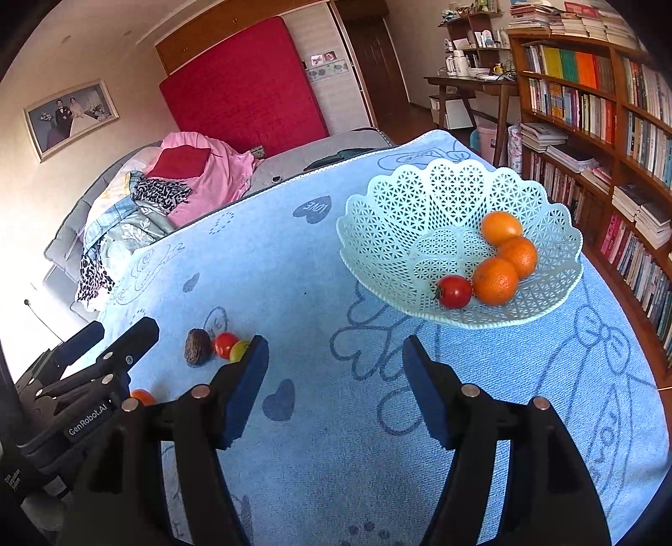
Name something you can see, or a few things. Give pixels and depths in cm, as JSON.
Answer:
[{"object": "pale green lattice basket", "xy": [420, 202], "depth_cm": 26.9}, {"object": "red tomato", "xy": [454, 291], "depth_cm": 17.7}]

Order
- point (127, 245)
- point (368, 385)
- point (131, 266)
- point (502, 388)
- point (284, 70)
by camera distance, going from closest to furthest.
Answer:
point (502, 388)
point (368, 385)
point (131, 266)
point (127, 245)
point (284, 70)

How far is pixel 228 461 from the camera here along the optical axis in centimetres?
16.2

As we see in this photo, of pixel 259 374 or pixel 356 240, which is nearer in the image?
pixel 259 374

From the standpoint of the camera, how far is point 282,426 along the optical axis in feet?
0.579

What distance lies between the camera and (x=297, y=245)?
32.7 centimetres

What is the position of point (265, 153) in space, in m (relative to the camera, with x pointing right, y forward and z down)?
(-0.820, 2.808, -1.482)

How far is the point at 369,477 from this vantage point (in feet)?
0.428

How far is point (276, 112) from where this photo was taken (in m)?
2.505

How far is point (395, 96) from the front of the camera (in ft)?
13.724

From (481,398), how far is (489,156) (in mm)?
2245

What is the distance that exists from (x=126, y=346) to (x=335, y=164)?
475 mm

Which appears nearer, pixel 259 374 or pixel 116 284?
pixel 259 374

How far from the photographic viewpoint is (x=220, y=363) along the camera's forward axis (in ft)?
0.776

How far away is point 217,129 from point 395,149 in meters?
3.069

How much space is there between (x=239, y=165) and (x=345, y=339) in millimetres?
2087

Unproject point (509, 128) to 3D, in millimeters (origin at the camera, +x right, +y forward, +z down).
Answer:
(1228, 1260, -1022)

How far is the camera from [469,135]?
7.111ft
